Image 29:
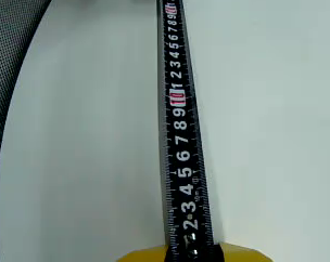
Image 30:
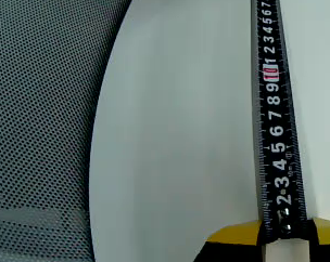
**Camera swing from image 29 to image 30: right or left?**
Left.

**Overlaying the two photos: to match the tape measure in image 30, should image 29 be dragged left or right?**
Right.

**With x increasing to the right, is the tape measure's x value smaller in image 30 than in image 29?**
No.

